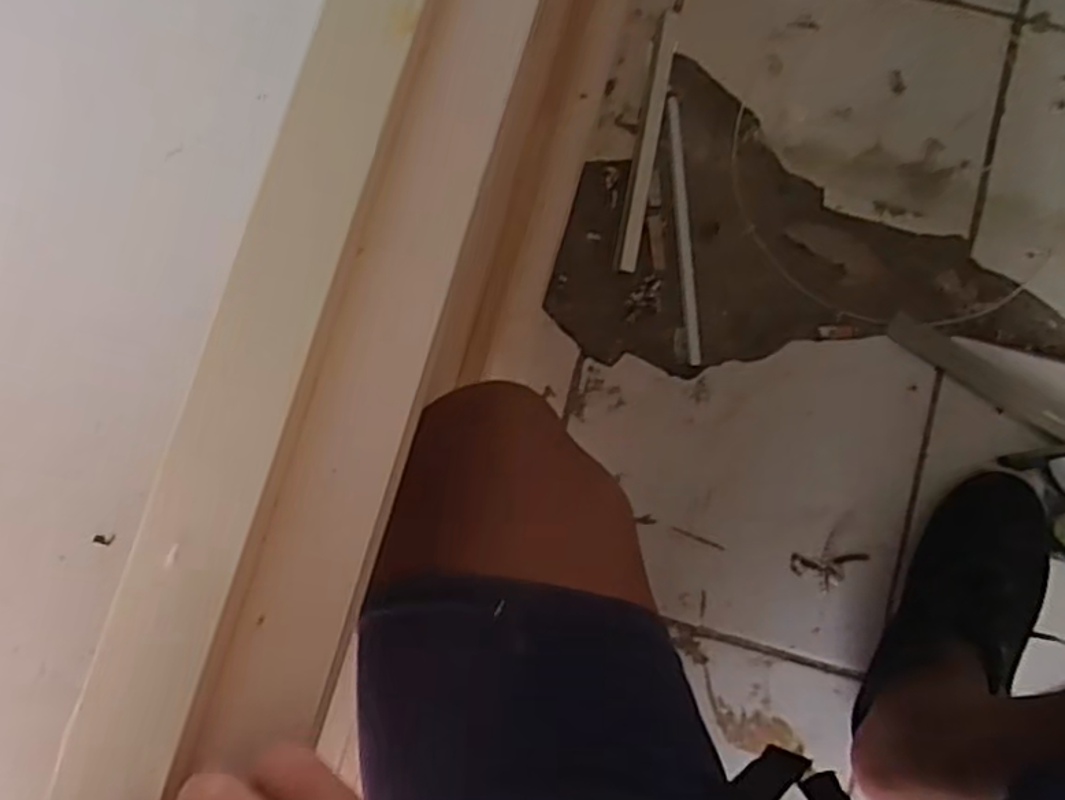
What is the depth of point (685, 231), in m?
0.73
